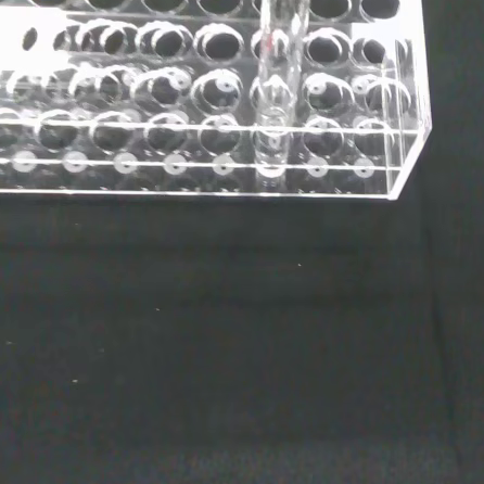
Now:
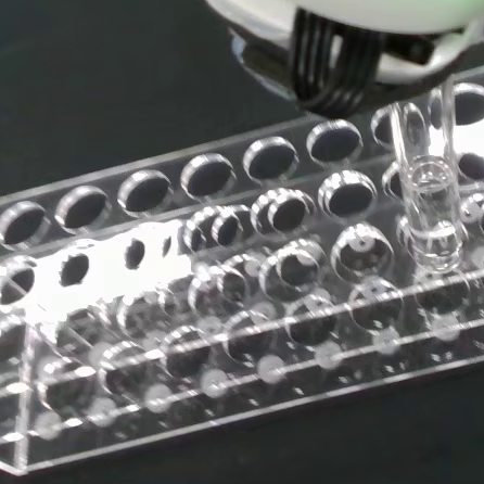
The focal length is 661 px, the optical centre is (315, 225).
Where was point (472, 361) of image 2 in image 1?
[284, 195]
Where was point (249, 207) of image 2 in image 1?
[136, 28]
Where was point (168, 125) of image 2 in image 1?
out of view
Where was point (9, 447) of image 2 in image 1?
out of view
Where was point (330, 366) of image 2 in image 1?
[174, 173]
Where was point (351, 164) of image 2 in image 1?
[228, 18]
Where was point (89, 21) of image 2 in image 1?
out of view
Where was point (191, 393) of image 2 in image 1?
[54, 161]
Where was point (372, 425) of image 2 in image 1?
[195, 223]
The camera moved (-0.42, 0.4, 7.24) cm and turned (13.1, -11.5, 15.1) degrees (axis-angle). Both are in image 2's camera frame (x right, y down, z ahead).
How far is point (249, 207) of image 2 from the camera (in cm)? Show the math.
Match in image 1: (136, 28)
Lens distortion: small
Without the rotation = (136, 28) rotated by (-13.1, 11.5, -15.1) degrees = (253, 220)
Disparity in y = 220 - 207 = 13 px
Pixels from centre = 220 - 225 = -5 px
Depth = (focal length · move down - pixels from centre · move ahead) / disparity = (661 · 0.4 - (-5) · 7.24) / 13 = (264.4 - (-36.2)) / 13 = 300.6 / 13 = 23.1 cm
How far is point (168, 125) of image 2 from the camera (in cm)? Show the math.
Match in image 1: out of view, so can't triangulate
Estimated depth ≈ 36.4 cm
